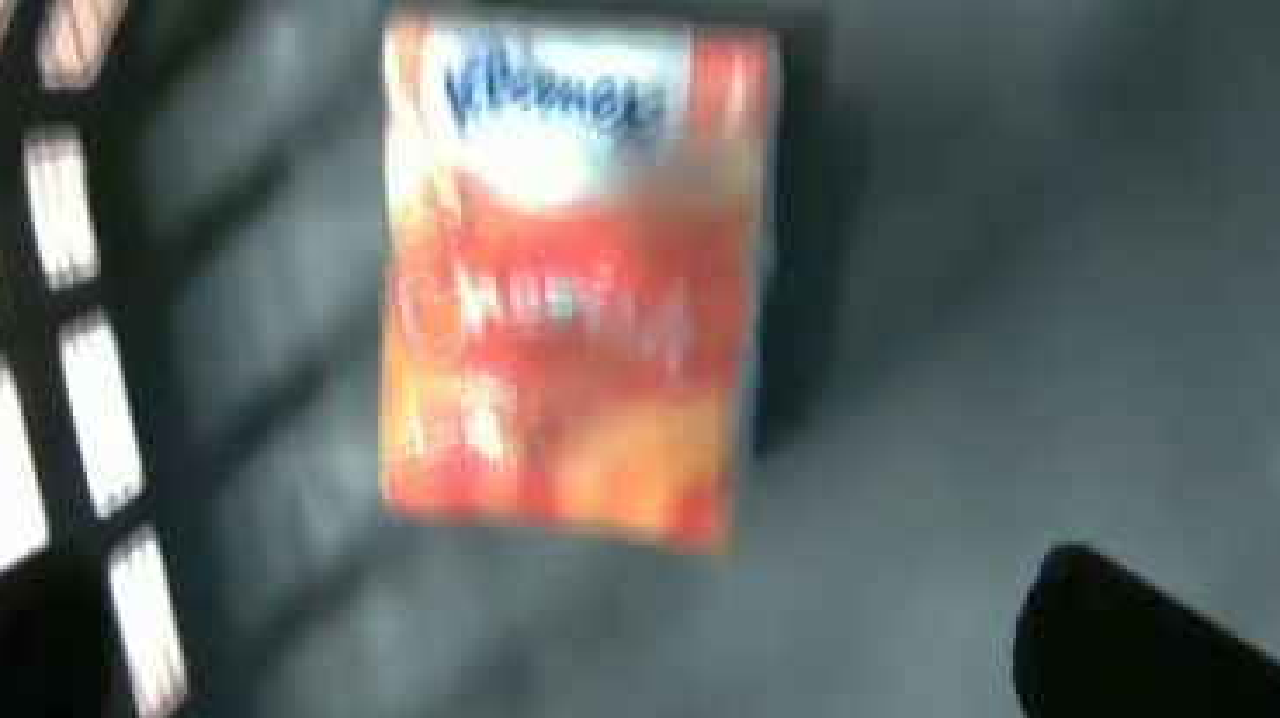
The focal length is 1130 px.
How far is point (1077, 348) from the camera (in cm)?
17.5
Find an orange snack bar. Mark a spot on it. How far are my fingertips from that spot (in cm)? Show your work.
Where the fingertips would meet: at (541, 606), depth ≈ 9.5 cm
Orange snack bar: at (581, 143), depth ≈ 15.1 cm
Forward = object depth - fingertip depth = 15.1 - 9.5 = 5.6 cm
Right of the fingertips ≈ 0.5 cm
Down from the fingertips ≈ -4.2 cm
Distance = √(forward² + right² + down²) = √(5.6² + 0.5² + (-4.2)²) = 7.0 cm
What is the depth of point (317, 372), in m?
0.191
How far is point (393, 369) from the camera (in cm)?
15.9
